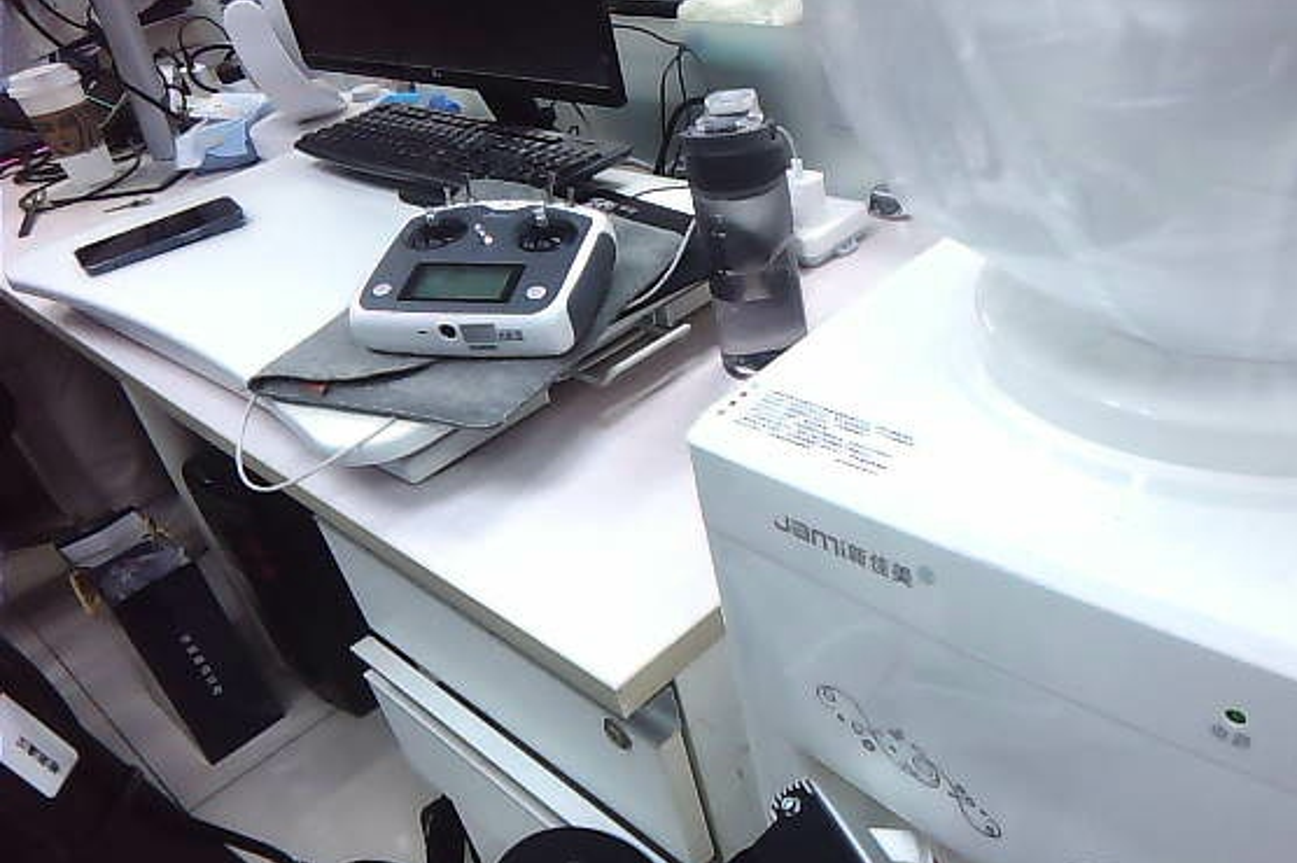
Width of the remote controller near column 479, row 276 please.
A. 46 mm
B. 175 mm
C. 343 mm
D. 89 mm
B
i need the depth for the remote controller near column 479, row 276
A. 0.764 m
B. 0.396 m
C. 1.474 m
A
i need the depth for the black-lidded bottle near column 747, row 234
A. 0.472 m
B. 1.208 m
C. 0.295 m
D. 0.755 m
D
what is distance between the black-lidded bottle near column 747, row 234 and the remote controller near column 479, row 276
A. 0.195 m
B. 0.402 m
A
